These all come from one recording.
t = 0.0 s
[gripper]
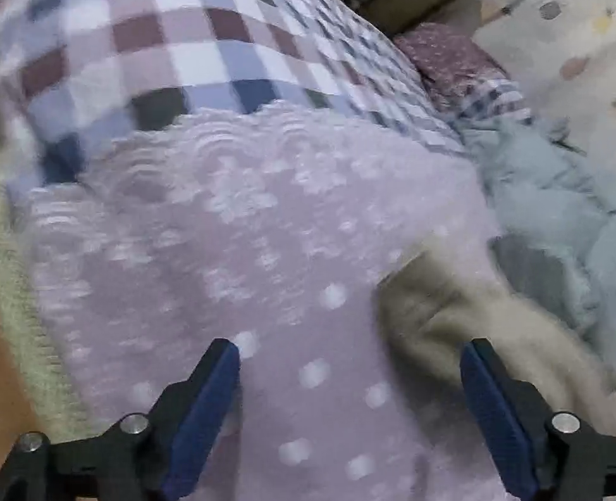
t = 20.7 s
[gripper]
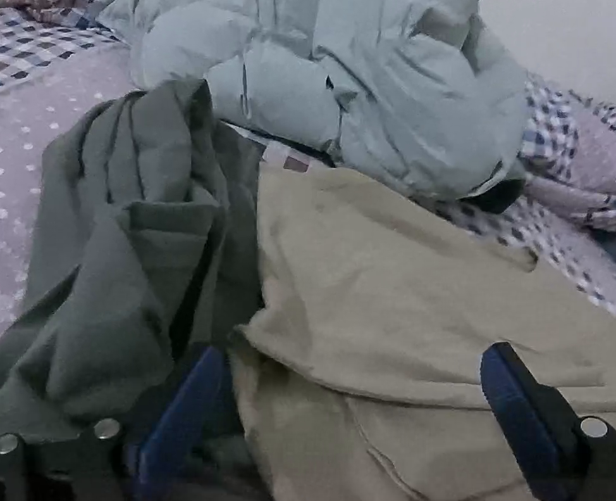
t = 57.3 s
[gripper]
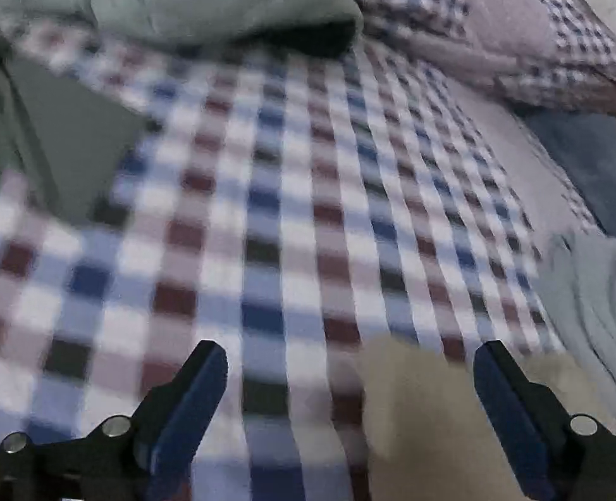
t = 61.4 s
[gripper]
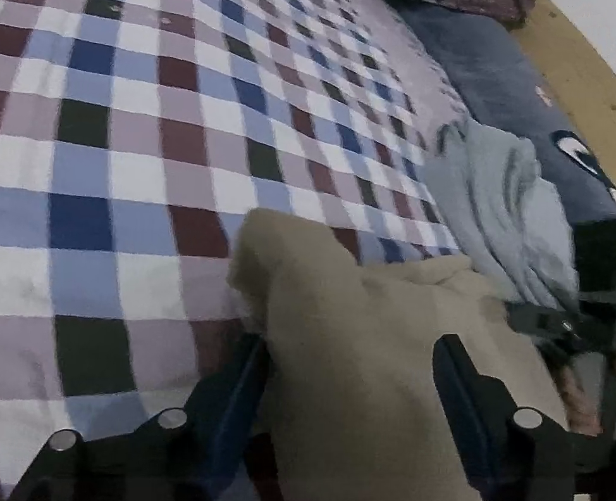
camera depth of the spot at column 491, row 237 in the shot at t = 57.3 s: 15.2 inches
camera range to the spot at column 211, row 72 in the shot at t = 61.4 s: 8.0 inches
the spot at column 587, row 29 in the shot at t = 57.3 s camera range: 24.7 inches
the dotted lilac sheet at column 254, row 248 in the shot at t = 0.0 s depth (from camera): 5.4 inches
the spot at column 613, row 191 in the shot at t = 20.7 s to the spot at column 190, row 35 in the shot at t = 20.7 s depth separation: 13.2 inches
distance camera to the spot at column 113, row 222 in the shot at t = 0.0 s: 4.9 inches
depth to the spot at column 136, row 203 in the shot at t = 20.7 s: 5.8 inches
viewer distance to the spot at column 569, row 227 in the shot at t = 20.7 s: 31.0 inches
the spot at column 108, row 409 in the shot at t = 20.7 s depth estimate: 3.8 inches
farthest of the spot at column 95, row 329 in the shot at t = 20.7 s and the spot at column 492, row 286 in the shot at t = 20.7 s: the spot at column 492, row 286 in the shot at t = 20.7 s
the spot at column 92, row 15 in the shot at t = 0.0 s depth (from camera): 5.1 inches
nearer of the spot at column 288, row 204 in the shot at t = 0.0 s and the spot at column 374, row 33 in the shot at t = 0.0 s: the spot at column 288, row 204 in the shot at t = 0.0 s
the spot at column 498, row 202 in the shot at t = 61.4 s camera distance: 14.4 inches
